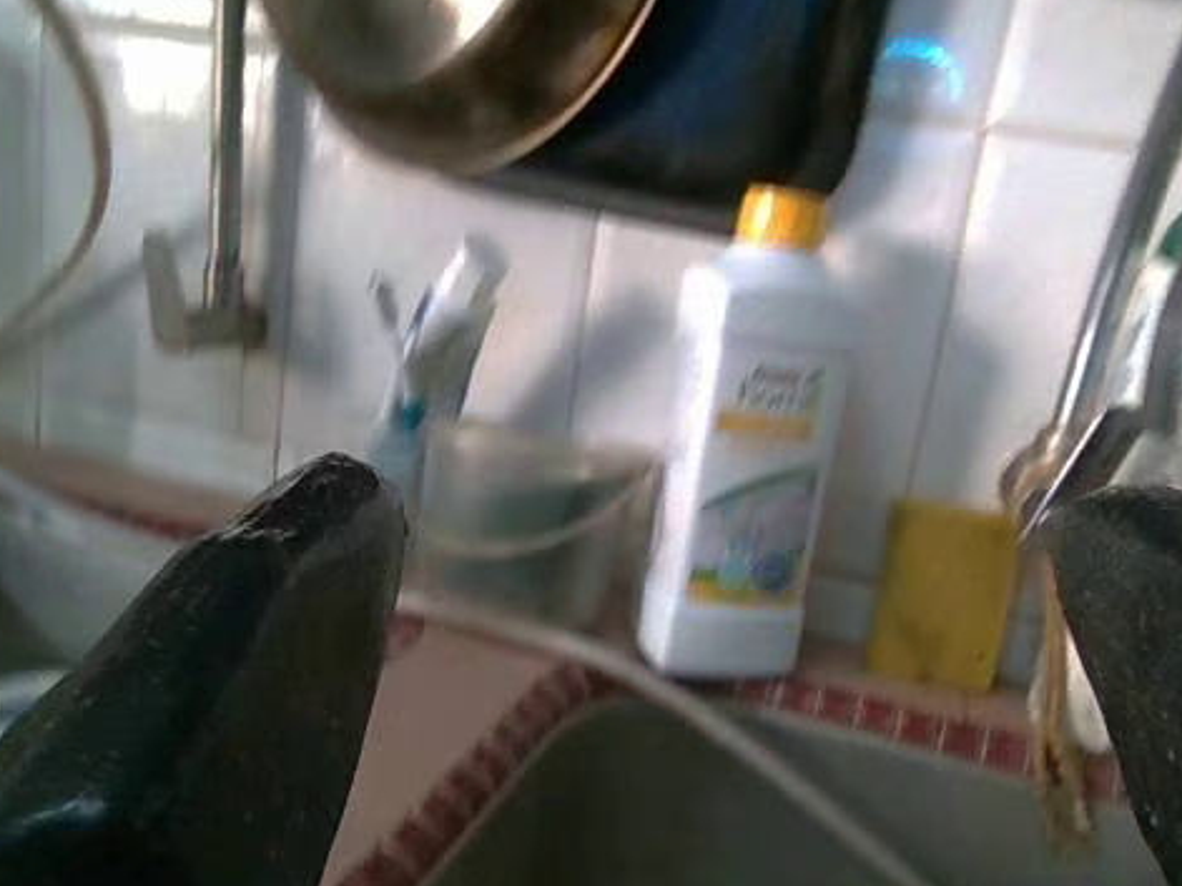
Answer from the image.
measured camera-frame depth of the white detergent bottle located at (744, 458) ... 17.6in
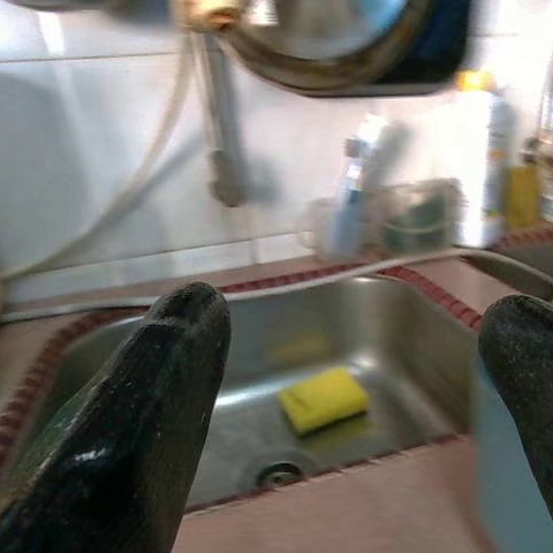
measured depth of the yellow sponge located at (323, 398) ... 21.9in
